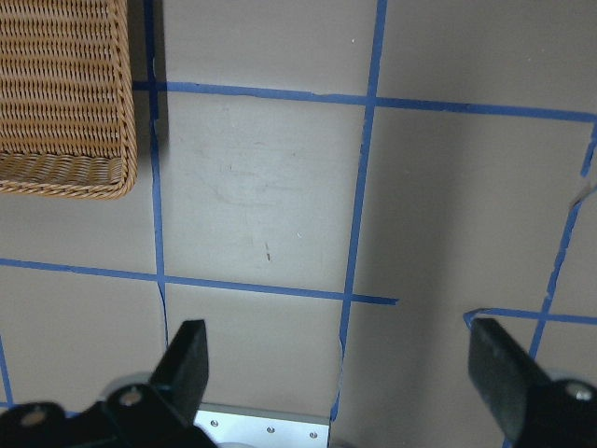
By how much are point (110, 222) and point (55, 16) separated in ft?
0.757

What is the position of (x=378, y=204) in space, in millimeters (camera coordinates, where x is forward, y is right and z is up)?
(501, 83, 20)

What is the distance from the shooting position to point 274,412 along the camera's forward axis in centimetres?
61.2

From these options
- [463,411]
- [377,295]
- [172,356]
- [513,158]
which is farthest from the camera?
[463,411]

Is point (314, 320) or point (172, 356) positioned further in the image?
point (314, 320)

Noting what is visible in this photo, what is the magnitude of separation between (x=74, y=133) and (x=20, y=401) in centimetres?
42.7

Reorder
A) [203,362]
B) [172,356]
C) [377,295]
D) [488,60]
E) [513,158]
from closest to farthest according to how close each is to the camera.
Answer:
[172,356] < [203,362] < [488,60] < [513,158] < [377,295]

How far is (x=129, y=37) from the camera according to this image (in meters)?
0.461

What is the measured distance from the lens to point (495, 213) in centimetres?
49.4

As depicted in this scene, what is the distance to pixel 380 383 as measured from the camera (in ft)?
1.911

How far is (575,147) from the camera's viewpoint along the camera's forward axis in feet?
1.522

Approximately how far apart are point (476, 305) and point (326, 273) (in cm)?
18.7

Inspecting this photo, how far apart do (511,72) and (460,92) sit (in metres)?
0.053

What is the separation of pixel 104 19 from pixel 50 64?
7.9 cm

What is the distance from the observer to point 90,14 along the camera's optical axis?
44.7 centimetres

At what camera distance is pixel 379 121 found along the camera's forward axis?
1.545 feet

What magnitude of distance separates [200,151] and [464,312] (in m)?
0.371

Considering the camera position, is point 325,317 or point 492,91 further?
point 325,317

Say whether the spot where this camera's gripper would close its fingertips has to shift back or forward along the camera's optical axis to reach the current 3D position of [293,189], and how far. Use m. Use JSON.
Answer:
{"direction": "forward", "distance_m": 0.344}

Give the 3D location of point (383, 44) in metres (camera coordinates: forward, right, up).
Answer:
(0.445, 0.079, 0.182)

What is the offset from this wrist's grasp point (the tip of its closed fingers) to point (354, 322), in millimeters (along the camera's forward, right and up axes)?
(396, 50, -88)

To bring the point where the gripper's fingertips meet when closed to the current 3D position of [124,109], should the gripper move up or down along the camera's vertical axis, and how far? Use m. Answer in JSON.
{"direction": "up", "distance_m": 0.148}

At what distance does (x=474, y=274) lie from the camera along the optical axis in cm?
52.1

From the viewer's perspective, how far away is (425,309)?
21.31 inches

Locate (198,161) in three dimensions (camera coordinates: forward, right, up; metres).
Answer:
(0.500, -0.123, 0.071)

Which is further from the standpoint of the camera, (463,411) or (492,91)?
(463,411)

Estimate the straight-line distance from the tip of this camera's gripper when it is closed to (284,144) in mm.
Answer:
352
